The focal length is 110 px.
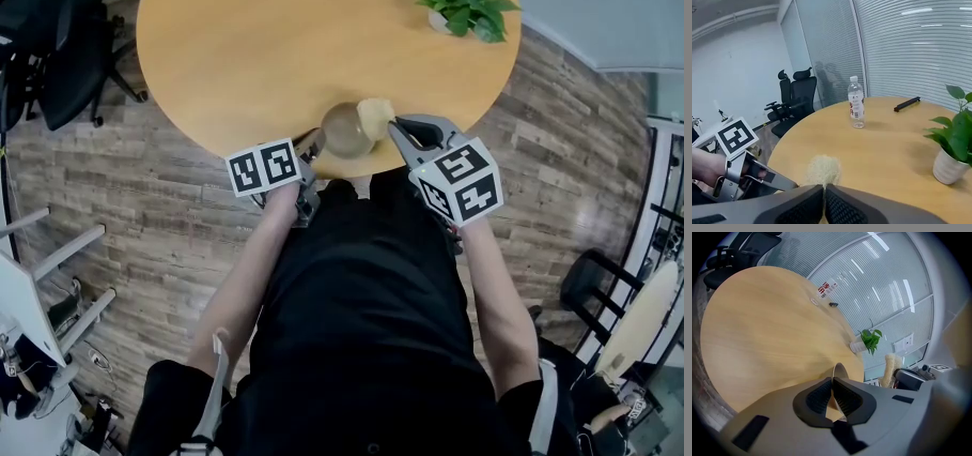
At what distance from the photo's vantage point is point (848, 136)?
18.20 inches

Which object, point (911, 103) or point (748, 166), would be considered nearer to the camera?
point (748, 166)

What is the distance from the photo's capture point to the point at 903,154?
0.983ft

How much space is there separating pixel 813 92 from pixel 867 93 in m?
0.718

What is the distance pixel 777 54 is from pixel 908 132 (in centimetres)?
300.7

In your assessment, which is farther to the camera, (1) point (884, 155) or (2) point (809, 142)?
(2) point (809, 142)

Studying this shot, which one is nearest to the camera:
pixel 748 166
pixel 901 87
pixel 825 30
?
pixel 748 166

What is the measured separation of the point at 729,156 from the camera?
13.0 centimetres

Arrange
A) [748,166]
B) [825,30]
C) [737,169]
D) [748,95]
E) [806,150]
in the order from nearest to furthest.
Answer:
[737,169], [748,166], [806,150], [825,30], [748,95]

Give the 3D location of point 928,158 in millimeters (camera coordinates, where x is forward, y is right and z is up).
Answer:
(258, 296, -128)

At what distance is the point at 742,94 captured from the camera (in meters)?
2.205

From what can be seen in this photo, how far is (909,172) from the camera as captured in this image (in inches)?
9.34

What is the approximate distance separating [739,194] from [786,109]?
1859mm

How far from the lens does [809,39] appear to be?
163.2 cm

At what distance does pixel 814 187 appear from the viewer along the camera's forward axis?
8.7 centimetres

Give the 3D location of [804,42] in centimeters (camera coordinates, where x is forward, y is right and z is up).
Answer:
(177.1, -46.2, 122.0)

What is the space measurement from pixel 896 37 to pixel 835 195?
98.8 centimetres

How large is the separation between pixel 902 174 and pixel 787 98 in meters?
2.141

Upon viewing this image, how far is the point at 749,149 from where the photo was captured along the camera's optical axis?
0.167 m

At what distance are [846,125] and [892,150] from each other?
26.0 centimetres

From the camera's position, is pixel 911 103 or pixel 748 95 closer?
pixel 911 103

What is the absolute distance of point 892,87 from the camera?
0.866m

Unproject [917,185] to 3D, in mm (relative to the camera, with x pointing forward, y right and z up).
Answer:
(196, 216, -170)
